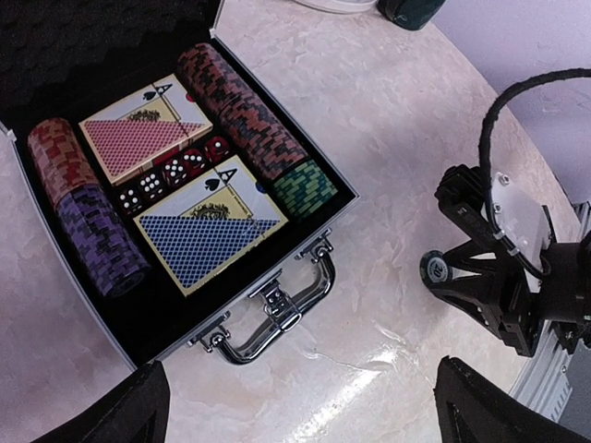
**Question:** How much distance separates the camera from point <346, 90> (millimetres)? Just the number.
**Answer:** 330

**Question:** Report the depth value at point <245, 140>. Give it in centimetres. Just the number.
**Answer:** 23.4

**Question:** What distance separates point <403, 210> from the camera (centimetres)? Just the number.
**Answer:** 29.9

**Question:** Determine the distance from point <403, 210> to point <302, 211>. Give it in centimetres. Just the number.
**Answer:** 12.0

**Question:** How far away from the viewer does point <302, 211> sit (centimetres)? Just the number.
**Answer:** 22.8

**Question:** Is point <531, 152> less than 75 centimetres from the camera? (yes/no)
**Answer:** yes

